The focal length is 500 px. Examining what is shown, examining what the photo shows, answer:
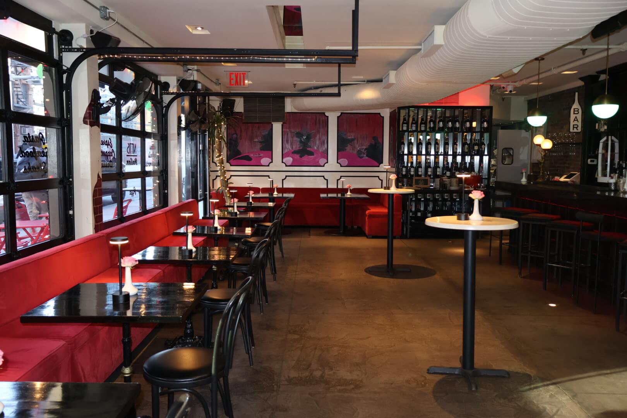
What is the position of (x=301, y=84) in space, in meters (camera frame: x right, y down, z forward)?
(-0.24, -2.57, 10.34)

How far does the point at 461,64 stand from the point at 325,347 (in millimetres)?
3229

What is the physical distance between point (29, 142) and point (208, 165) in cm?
664

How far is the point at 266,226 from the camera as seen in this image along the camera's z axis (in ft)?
26.5

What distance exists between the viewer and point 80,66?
15.5 feet

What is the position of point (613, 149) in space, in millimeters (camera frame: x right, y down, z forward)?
(5473, -1083, 9125)

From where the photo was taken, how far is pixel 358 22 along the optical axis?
5.11 metres

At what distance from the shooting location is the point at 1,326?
3014 millimetres

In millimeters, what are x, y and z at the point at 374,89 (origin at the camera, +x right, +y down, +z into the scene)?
(1116, -2164, 9102)

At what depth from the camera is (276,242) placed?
29.8 feet

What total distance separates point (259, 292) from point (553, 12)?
3.34m

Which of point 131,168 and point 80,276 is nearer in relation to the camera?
point 80,276

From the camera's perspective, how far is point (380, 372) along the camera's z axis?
3541mm

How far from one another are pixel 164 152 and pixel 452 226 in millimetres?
5669

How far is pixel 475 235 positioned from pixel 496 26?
1.60 m

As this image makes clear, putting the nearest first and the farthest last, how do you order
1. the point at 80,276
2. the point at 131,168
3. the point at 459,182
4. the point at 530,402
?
the point at 530,402 < the point at 80,276 < the point at 131,168 < the point at 459,182

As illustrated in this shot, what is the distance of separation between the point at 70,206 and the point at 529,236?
5.67m

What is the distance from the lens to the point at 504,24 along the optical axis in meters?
3.64

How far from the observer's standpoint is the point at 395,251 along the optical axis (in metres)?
8.38

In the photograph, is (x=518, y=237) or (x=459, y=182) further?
(x=459, y=182)

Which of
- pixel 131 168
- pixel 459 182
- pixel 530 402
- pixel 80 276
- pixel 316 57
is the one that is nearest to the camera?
pixel 530 402

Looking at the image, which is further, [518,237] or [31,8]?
[518,237]

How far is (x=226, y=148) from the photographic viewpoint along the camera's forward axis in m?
11.6
